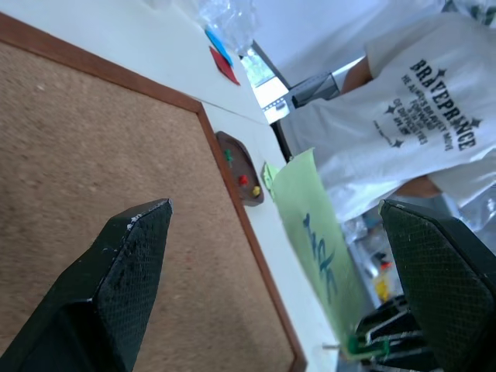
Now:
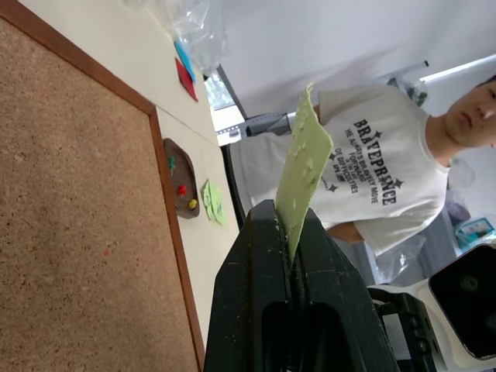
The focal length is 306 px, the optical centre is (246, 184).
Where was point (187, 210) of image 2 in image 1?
[252, 198]
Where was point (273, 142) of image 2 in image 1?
[324, 109]
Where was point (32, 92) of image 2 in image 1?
[91, 122]
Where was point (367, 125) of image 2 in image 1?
[427, 65]
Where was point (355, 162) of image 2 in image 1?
[419, 110]
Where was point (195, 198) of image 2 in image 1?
[257, 185]
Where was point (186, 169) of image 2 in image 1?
[242, 157]
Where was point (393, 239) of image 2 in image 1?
[478, 186]
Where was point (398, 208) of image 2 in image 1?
[480, 151]
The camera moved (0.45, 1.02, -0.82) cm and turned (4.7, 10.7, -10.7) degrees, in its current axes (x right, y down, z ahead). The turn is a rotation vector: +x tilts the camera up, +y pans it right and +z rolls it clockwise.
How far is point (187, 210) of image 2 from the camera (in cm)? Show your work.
In image 1: (252, 198)
Lens distortion: small
Corrected for the turn = (252, 198) rotated by (-4.7, -10.7, 10.7) degrees = (189, 219)
Disparity in y = 219 - 210 = 9 px, too small to triangulate
Estimated depth ≈ 36.6 cm
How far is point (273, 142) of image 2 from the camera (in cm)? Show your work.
In image 1: (324, 109)
Lens distortion: small
Corrected for the turn = (324, 109) rotated by (-4.7, -10.7, 10.7) degrees = (274, 147)
Disparity in y = 147 - 142 = 5 px, too small to triangulate
Estimated depth ≈ 94.9 cm
